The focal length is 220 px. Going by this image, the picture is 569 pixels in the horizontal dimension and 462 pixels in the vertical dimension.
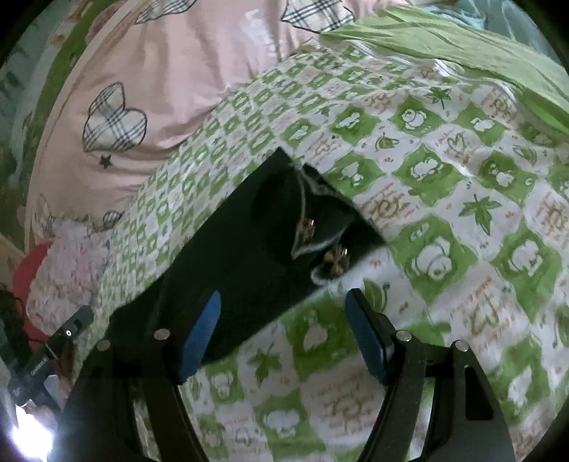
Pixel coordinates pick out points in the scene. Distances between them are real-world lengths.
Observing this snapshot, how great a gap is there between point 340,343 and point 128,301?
1.315 ft

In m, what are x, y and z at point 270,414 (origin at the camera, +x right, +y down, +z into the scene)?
(-0.007, 0.110, 0.100)

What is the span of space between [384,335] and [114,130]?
588 millimetres

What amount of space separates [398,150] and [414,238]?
0.080 m

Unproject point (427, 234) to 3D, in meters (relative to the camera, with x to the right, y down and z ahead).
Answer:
(0.082, 0.000, 0.104)

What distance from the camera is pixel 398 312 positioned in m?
0.096

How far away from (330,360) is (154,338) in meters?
0.089

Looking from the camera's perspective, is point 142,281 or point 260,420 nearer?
point 260,420

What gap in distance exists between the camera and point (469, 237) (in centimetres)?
8.6

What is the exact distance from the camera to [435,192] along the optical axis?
0.375 feet

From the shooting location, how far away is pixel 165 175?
0.435 meters

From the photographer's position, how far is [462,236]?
0.089 meters

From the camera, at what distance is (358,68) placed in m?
0.229

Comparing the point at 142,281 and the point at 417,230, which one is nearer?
the point at 417,230

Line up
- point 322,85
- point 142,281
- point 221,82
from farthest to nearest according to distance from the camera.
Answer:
point 221,82
point 142,281
point 322,85

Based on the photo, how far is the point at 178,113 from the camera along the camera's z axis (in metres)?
0.394

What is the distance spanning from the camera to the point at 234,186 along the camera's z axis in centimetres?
25.8
